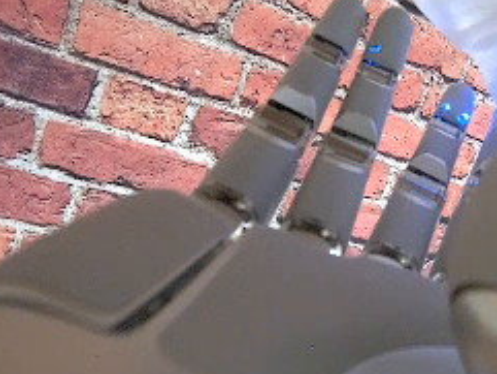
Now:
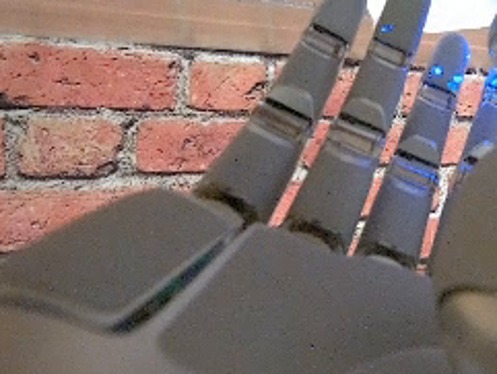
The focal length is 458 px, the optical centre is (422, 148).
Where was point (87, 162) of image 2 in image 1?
[195, 16]
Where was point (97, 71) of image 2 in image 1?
out of view
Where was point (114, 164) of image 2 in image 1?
[215, 26]
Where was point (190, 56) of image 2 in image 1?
out of view
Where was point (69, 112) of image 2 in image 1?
out of view
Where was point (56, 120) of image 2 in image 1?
out of view
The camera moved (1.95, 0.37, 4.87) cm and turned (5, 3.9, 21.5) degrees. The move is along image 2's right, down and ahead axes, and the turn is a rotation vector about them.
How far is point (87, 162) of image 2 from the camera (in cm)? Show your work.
In image 1: (195, 16)
Lens distortion: small, but non-square pixels can throw off triangulation
Estimated depth ≈ 49.0 cm
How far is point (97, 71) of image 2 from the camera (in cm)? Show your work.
In image 1: out of view, so can't triangulate
Estimated depth ≈ 49.1 cm
